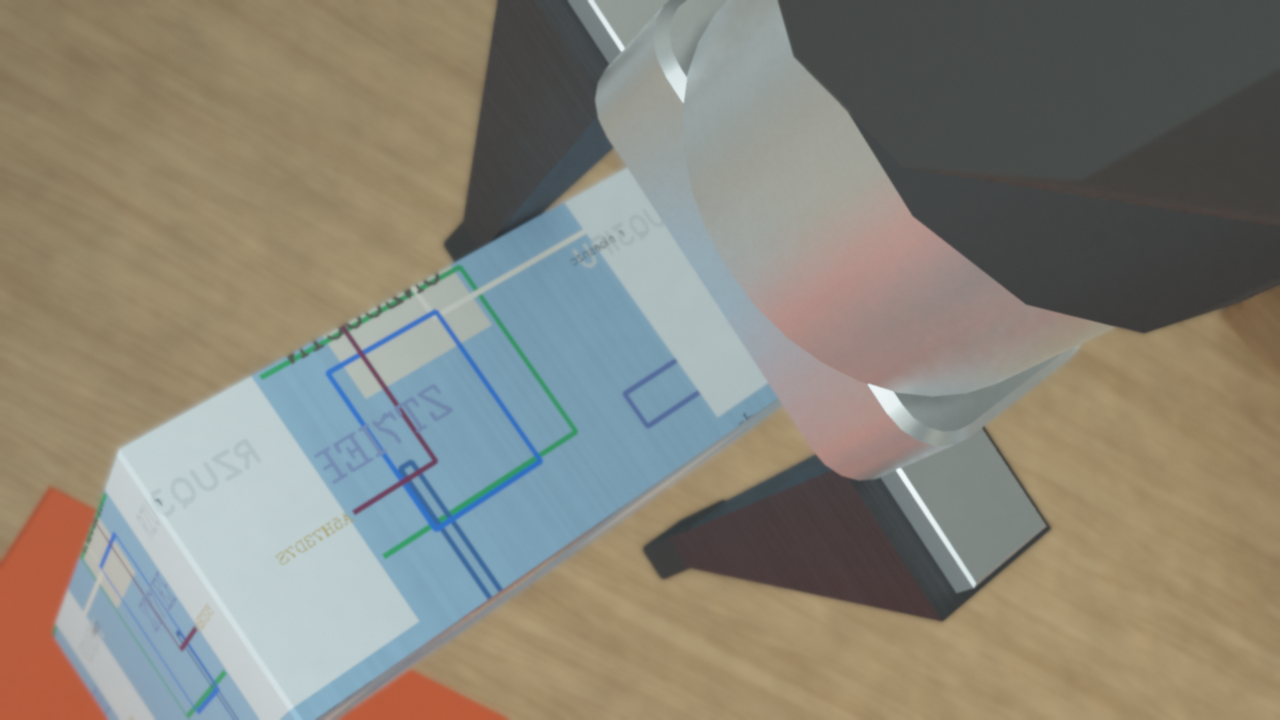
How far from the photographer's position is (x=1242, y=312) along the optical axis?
2.528 meters

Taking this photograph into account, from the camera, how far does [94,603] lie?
0.380 m

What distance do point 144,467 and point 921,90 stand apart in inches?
7.74

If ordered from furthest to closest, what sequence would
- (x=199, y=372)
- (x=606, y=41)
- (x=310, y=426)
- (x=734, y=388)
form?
(x=199, y=372)
(x=734, y=388)
(x=310, y=426)
(x=606, y=41)

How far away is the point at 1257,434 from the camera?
2413 millimetres

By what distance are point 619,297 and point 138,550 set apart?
11.0cm

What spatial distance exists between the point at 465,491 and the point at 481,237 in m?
0.059

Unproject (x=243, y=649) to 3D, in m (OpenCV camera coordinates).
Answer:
(-0.071, 0.052, 0.306)

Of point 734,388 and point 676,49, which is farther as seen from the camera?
point 734,388

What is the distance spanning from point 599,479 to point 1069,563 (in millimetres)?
1863

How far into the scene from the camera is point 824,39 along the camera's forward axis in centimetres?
17.0

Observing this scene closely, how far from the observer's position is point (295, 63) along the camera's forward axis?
197.2cm

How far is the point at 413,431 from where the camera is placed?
0.330 meters

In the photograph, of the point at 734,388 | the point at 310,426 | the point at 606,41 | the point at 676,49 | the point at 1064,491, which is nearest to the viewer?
the point at 676,49

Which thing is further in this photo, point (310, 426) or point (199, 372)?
point (199, 372)

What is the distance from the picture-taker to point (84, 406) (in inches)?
64.08

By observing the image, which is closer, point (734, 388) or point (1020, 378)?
point (1020, 378)

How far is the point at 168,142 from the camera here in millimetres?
1833

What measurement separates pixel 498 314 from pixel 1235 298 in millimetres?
168

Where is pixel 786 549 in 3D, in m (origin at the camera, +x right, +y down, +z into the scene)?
(0.028, 0.036, 0.320)

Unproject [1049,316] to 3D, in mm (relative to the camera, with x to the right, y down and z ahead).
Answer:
(54, -6, 223)

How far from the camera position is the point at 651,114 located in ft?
0.874

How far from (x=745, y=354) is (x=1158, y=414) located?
2.091m
